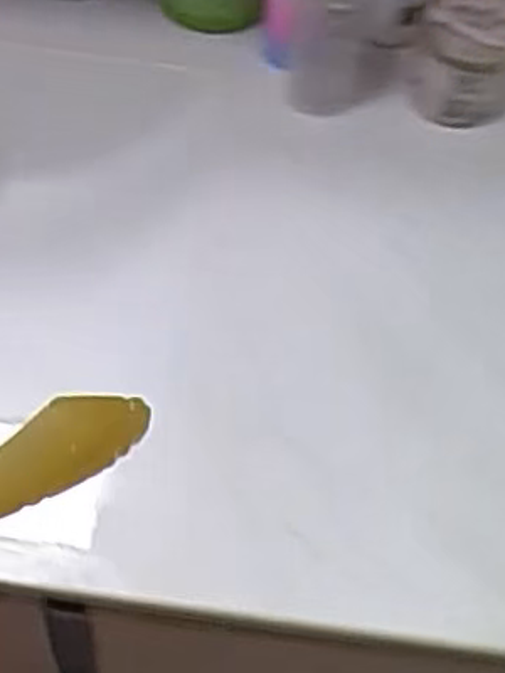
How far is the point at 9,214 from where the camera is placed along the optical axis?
0.811 m

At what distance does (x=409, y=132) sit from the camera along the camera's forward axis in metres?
0.732

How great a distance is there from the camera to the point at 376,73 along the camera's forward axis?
2.421ft

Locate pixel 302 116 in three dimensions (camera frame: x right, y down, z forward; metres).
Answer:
(0.034, -0.157, 0.733)

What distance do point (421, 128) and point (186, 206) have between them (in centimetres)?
18.5

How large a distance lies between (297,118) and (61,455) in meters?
0.450

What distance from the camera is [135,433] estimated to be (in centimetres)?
33.6

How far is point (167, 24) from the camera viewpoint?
78.1 cm

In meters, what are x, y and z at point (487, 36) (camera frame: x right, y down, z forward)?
(0.154, -0.198, 0.692)

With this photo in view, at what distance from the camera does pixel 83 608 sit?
516mm

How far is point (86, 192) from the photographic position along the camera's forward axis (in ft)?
2.623

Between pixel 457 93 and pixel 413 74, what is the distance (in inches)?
1.41

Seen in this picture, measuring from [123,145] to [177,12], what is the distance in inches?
4.20

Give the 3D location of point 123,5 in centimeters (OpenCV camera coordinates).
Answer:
(-10.3, -25.8, 79.1)

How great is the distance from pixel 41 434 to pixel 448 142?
1.611 ft

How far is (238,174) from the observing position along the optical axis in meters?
0.757

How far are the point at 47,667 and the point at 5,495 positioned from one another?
1.622ft

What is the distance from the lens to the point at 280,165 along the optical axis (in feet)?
2.467
